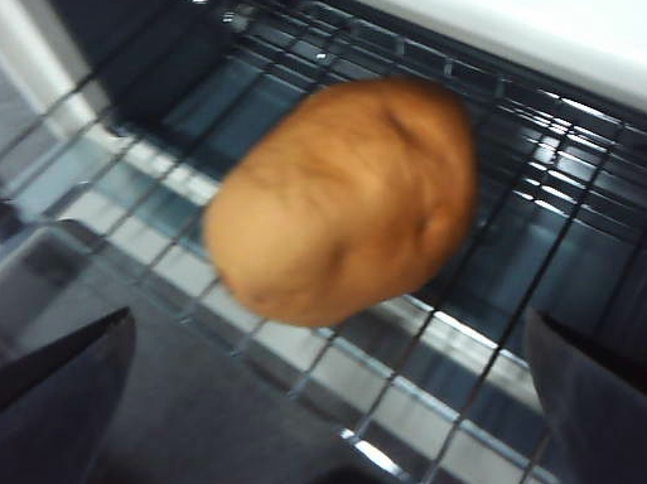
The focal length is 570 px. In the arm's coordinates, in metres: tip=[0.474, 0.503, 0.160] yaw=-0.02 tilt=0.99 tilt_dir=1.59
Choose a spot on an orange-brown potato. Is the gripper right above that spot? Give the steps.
Orange-brown potato: at (346, 208)
Going straight down, the gripper lands at: (351, 454)
Gap right in the picture: about 0.001 m
Gap up in the picture: about 0.027 m
Picture right, in the arm's axes = (cos(yaw), sin(yaw)) = (cos(-0.02), sin(-0.02)) = (1.000, -0.020)
Picture up, in the arm's axes = (-sin(yaw), cos(yaw)) = (0.020, 1.000)
Move = gap right * picture right + gap up * picture up = 0.001 * (1.000, -0.020) + 0.027 * (0.020, 1.000) = (0.002, 0.027) m
Target = tip + move = (0.474, 0.503) + (0.002, 0.027) = (0.476, 0.530) m
Length of the move = sqrt(0.002^2 + 0.027^2) = 0.027 m
Lined up (within 0.02 m)? 0.027 >= 0.02, so no
